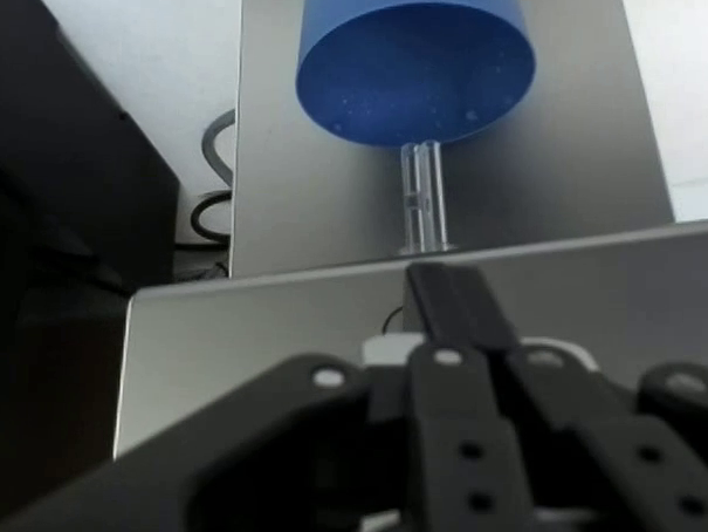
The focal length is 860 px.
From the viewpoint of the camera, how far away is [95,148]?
549 mm

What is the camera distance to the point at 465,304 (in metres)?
0.150

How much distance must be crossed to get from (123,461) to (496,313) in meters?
0.072

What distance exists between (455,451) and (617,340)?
5.49 inches

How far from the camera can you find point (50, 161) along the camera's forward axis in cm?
49.3

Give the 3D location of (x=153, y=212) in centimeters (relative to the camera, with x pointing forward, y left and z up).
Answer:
(63.1, 15.0, 4.0)

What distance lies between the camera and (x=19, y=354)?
442mm

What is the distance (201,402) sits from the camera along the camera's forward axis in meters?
0.245

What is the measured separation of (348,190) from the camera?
371 millimetres

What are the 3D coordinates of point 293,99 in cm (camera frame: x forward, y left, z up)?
(39.8, 2.9, 7.8)

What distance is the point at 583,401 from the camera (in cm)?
11.8

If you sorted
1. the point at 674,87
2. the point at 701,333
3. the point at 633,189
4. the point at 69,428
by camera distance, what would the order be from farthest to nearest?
the point at 674,87 > the point at 69,428 > the point at 633,189 > the point at 701,333

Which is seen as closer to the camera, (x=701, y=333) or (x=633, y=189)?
(x=701, y=333)

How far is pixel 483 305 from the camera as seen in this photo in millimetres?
151

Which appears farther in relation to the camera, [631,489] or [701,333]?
[701,333]

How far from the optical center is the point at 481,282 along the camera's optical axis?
160mm

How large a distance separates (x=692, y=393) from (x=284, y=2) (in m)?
0.347

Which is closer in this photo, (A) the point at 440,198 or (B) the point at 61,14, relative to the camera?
(A) the point at 440,198

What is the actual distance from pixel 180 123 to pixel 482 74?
32.8 centimetres

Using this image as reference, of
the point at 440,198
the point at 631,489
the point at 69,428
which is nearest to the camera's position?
the point at 631,489

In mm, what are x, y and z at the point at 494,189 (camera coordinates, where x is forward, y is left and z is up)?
(354, -57, 32)

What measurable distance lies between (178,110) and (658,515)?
1.809 ft

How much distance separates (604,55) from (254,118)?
0.513 ft
